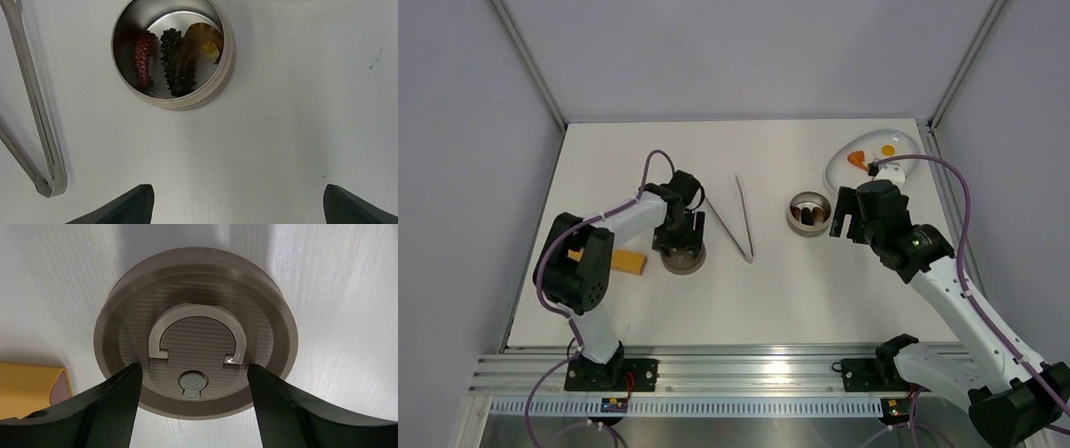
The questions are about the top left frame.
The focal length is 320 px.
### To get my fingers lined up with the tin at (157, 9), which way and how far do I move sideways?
Left 8.5cm.

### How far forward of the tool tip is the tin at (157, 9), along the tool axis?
24.7cm.

